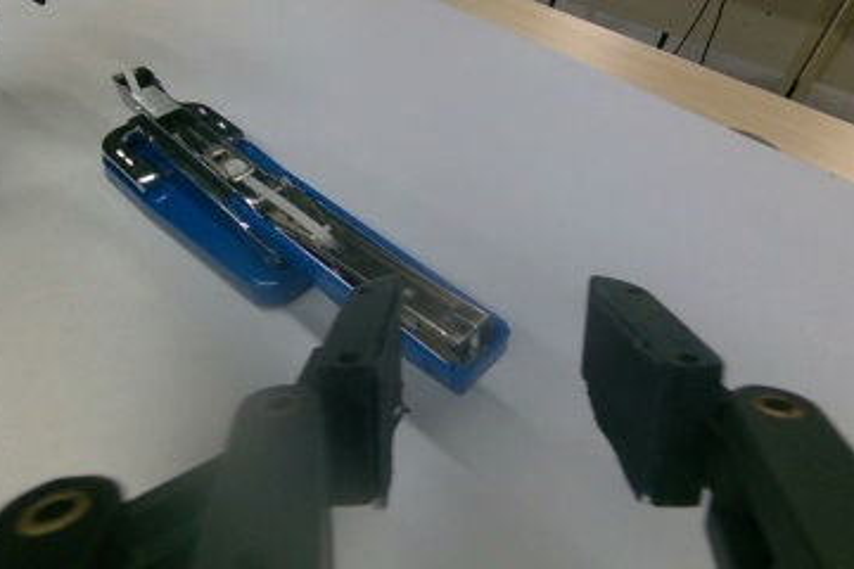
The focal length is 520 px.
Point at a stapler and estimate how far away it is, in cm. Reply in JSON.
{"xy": [302, 243], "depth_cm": 17.6}
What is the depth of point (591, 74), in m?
0.32
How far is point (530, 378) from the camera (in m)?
0.18
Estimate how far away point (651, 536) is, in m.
0.15
